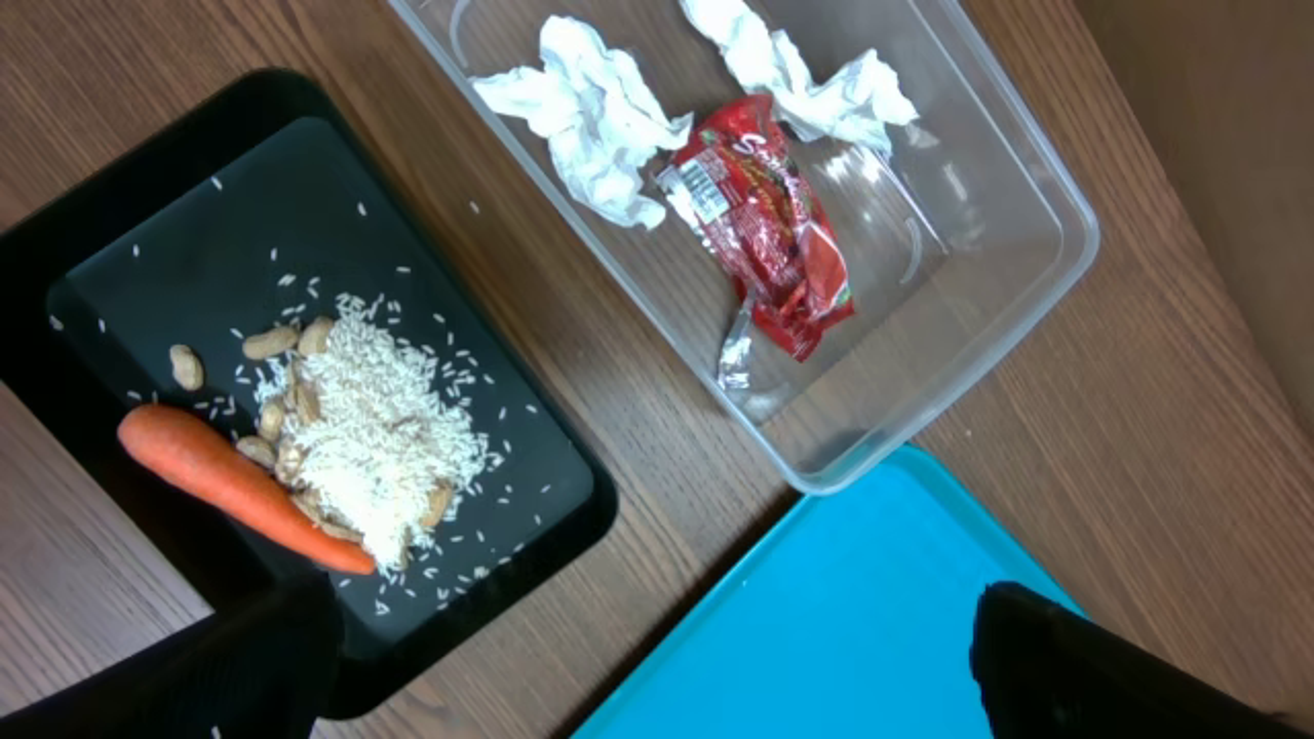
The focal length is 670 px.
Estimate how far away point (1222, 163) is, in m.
0.385
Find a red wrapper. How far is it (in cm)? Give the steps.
Location: (736, 185)
Opposite edges: (706, 121), (816, 342)
Apparent size = √((816 − 706)² + (342 − 121)²) = 247 px
Actual size ≈ 12.7 cm
Distance from the camera = focal length × actual size ÷ apparent size = 670 × 12.7 ÷ 247 = 34.4 cm
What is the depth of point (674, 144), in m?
0.331
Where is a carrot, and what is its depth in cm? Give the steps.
Location: (171, 442)
Opposite edges: (129, 414), (367, 572)
Apparent size = √((367 − 129)² + (572 − 414)²) = 286 px
Actual size ≈ 13.2 cm
Distance from the camera = focal length × actual size ÷ apparent size = 670 × 13.2 ÷ 286 = 30.9 cm
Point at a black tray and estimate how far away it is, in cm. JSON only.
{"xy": [144, 255], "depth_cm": 32.3}
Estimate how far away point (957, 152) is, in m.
0.331
